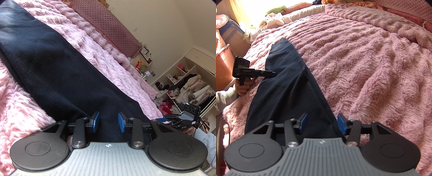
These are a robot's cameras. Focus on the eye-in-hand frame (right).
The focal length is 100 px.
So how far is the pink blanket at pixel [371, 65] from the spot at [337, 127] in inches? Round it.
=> About 7in.
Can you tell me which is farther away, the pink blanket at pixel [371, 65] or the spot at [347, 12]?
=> The spot at [347, 12].
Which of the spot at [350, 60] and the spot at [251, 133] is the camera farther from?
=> The spot at [350, 60].
